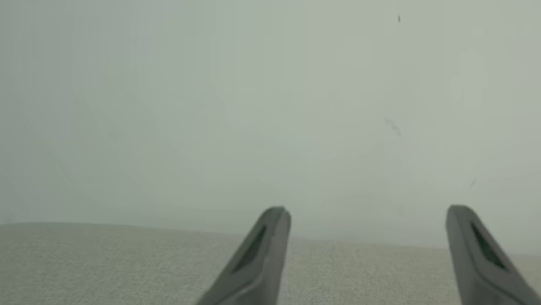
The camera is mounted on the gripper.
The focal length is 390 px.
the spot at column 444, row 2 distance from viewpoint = 56.2 cm
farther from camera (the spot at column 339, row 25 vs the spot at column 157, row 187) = The spot at column 157, row 187
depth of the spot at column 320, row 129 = 62.9 cm
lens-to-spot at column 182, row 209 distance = 69.0 cm
